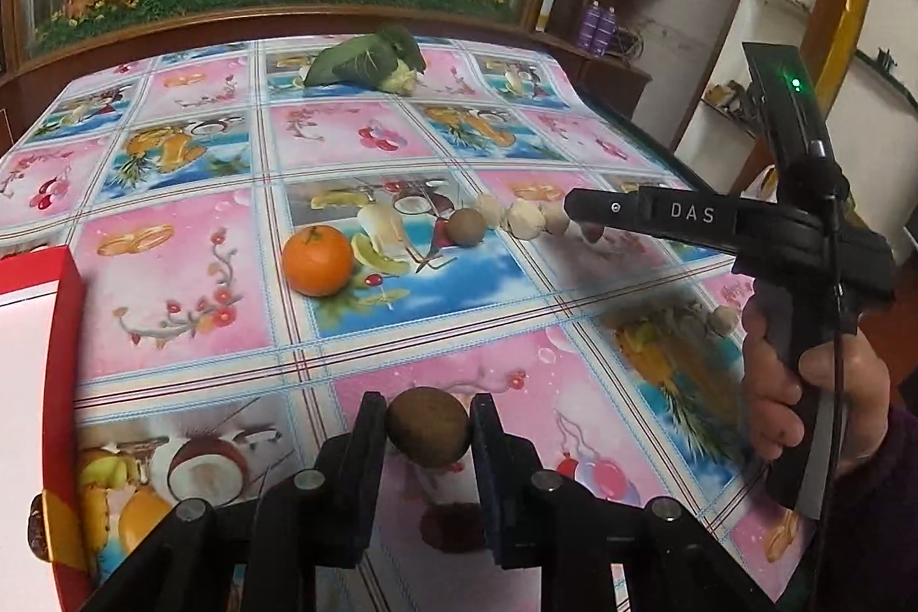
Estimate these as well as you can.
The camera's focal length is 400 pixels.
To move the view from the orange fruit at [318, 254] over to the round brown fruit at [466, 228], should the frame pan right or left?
right
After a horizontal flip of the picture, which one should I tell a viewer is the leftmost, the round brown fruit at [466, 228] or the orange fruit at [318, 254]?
the round brown fruit
